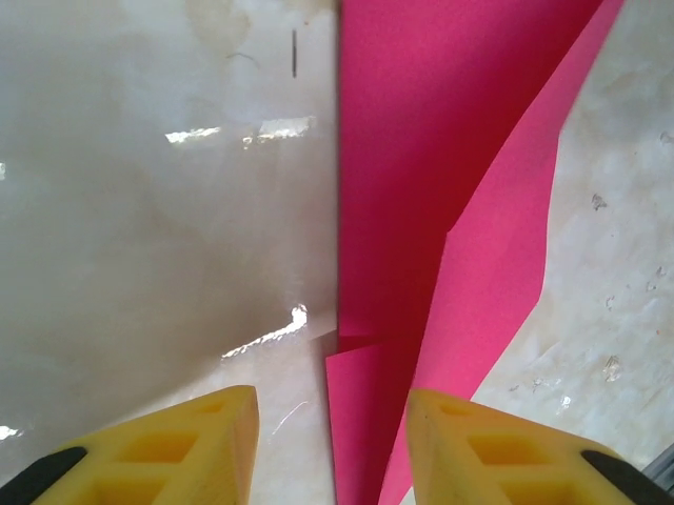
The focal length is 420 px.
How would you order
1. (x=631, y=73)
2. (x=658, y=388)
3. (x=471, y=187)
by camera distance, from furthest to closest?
(x=658, y=388) > (x=631, y=73) > (x=471, y=187)

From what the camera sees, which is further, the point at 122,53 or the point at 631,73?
the point at 631,73

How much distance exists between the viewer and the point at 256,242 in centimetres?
10.3

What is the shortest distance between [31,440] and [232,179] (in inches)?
2.84

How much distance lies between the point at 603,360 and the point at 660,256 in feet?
0.201

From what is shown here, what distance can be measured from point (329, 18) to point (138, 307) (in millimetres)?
81

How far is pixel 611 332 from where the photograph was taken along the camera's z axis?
0.203 m

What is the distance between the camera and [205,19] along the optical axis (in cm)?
8.6

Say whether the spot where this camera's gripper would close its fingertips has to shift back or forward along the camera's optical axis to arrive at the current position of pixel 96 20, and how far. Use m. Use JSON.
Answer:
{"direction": "back", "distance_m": 0.017}

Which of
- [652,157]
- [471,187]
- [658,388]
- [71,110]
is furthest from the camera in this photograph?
[658,388]

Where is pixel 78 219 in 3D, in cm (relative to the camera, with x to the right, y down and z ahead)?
(-5.1, -0.7, 8.4)

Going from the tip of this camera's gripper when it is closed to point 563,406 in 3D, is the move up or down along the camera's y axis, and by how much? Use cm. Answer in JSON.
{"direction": "down", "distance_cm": 3.8}

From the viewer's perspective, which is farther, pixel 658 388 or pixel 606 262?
pixel 658 388

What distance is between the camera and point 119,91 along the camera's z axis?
0.082m

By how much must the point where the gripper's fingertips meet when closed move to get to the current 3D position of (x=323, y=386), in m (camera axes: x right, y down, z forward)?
(-0.003, 0.005, 0.030)

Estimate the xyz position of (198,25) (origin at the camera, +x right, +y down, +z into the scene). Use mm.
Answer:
(-27, -48, 86)

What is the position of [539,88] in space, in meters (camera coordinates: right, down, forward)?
(0.070, -0.056, 0.137)

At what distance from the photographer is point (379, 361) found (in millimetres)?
128

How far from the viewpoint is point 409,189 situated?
4.68 inches

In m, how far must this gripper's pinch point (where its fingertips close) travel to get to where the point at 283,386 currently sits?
0.027

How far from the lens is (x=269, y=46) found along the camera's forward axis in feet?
0.306

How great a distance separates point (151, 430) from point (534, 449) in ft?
0.209

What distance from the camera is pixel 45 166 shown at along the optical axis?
7.9cm

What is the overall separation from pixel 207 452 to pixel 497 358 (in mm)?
128

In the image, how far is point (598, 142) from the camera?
6.35 inches

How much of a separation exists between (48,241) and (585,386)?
0.751ft
